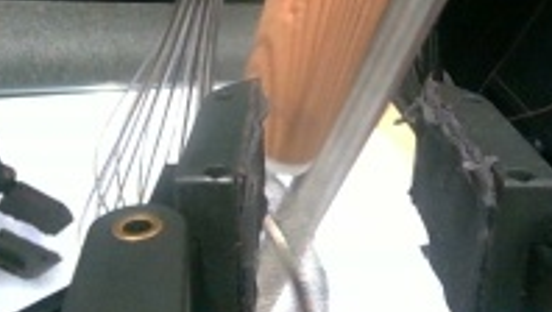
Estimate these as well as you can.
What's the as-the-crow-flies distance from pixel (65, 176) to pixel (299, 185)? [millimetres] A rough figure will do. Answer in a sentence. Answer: Pixel (65, 176) and pixel (299, 185) are 281 mm apart.
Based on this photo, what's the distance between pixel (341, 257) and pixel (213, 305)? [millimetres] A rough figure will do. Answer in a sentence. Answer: distance from pixel (341, 257) to pixel (213, 305) is roughly 399 mm
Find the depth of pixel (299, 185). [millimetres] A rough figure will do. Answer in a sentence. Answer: The distance between the camera and pixel (299, 185) comes out to 218 mm.
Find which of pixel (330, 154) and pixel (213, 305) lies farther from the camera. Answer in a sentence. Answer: As for pixel (330, 154) and pixel (213, 305), the farther away is pixel (330, 154).
